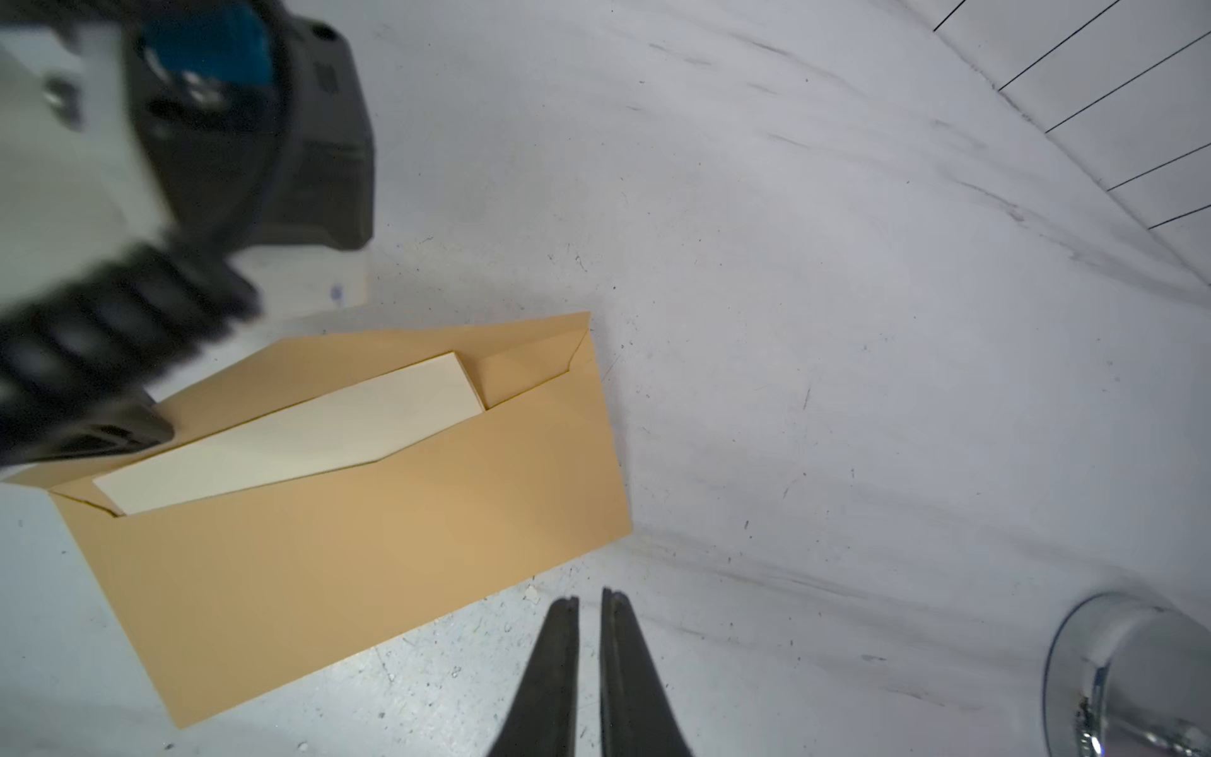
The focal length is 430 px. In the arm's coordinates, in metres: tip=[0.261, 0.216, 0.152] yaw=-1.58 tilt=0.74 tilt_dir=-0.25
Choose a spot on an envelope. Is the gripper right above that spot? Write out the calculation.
Envelope: at (254, 585)
Going straight down, the gripper lands at: (540, 548)
Error right in the image ≈ -0.130 m
Error up in the image ≈ -0.012 m
Image right, in the arm's axes = (cos(yaw), sin(yaw)) = (cos(-1.58), sin(-1.58)) = (-0.009, -1.000)
Image up, in the arm's axes = (-sin(yaw), cos(yaw)) = (1.000, -0.009)
Move = error right × image right + error up × image up = -0.130 × (-0.009, -1.000) + (-0.012) × (1.000, -0.009) = (-0.011, 0.130) m
New position = tip + move = (0.261, 0.216) + (-0.011, 0.130) = (0.250, 0.346) m
Length of the move = √((-0.011)² + 0.130²) = 0.130 m
Lined up (within 0.02 m)? 0.130 ≥ 0.02, so no
